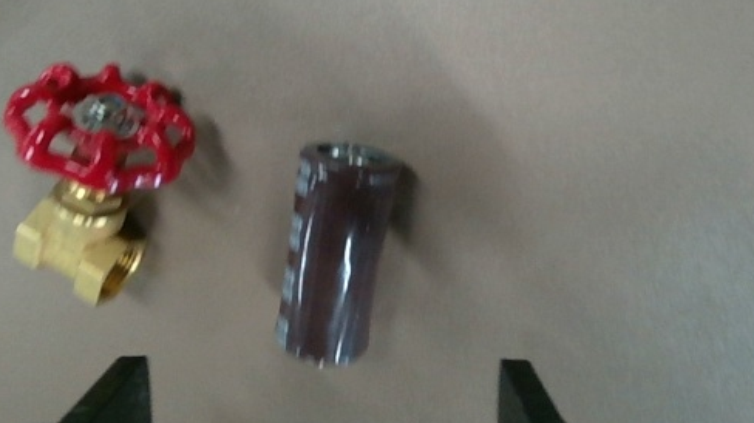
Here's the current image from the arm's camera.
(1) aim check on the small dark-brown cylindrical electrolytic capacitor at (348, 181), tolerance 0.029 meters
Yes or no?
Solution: no
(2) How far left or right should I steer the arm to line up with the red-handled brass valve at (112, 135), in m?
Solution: Something like 0.058 meters left.
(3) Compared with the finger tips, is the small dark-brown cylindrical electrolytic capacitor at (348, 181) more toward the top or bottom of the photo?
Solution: The small dark-brown cylindrical electrolytic capacitor at (348, 181) is closer to the top edge than the finger tips.
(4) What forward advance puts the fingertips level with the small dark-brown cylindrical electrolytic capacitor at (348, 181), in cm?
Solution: 0.6 centimeters in the pointing direction.
